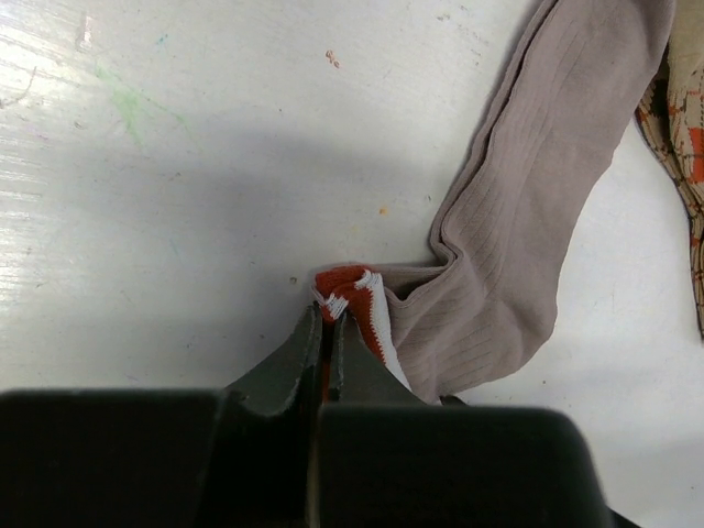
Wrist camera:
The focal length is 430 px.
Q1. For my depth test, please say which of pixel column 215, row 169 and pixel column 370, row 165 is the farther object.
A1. Pixel column 370, row 165

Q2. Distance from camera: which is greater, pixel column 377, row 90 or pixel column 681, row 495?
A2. Pixel column 681, row 495

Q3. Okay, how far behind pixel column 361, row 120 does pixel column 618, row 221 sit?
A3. 9.4 cm

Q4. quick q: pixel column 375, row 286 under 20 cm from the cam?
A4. Yep

